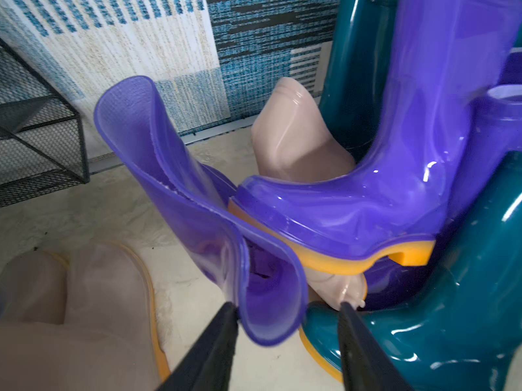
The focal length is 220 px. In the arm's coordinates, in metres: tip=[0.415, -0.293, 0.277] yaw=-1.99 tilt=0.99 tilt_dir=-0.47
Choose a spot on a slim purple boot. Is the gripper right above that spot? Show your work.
Slim purple boot: pixel (359, 217)
Spot straight below the gripper: (289, 313)
Offset right in the image ≈ 0.050 m
Offset up in the image ≈ 0.055 m
Image right, in the arm's axes = (cos(yaw), sin(yaw)) = (cos(-1.99), sin(-1.99)) = (-0.407, -0.913)
Image up, in the arm's axes = (-sin(yaw), cos(yaw)) = (0.913, -0.407)
Move = offset right · image right + offset up · image up = 0.050 · (-0.407, -0.913) + 0.055 · (0.913, -0.407) = (0.030, -0.068) m
Target = tip + move = (0.415, -0.293) + (0.030, -0.068) = (0.445, -0.361) m
Distance to move = √(0.030² + (-0.068)²) = 0.074 m
Lined up (within 0.02 m)? 0.074 ≥ 0.02, so no
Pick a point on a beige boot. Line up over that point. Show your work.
Beige boot: pixel (30, 308)
Spot straight below the gripper: (289, 313)
Offset right in the image ≈ -0.298 m
Offset up in the image ≈ 0.013 m
Image right, in the arm's axes = (cos(yaw), sin(yaw)) = (cos(-1.99), sin(-1.99)) = (-0.407, -0.913)
Image up, in the arm's axes = (-sin(yaw), cos(yaw)) = (0.913, -0.407)
Move = offset right · image right + offset up · image up = -0.298 · (-0.407, -0.913) + 0.013 · (0.913, -0.407) = (0.133, 0.267) m
Target = tip + move = (0.415, -0.293) + (0.133, 0.267) = (0.548, -0.026) m
Distance to move = √(0.133² + 0.267²) = 0.298 m
Lined up already (within 0.02 m)? 0.298 ≥ 0.02, so no
